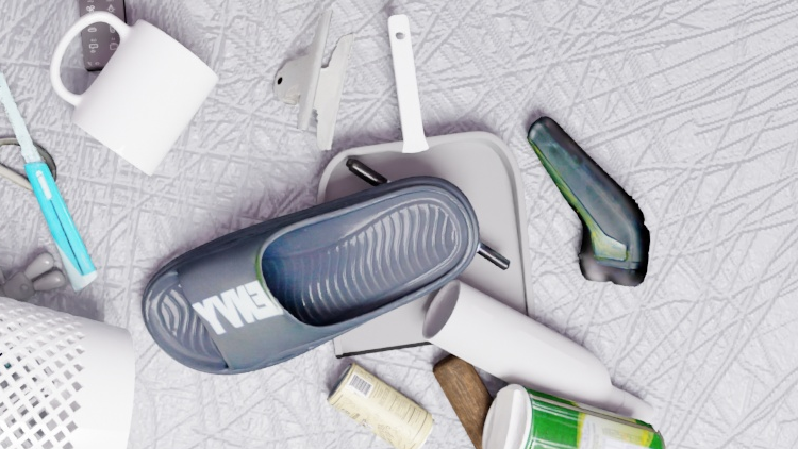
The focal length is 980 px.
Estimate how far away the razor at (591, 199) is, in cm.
76.7
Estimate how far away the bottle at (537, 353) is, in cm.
76.1
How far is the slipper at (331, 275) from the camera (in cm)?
72.5
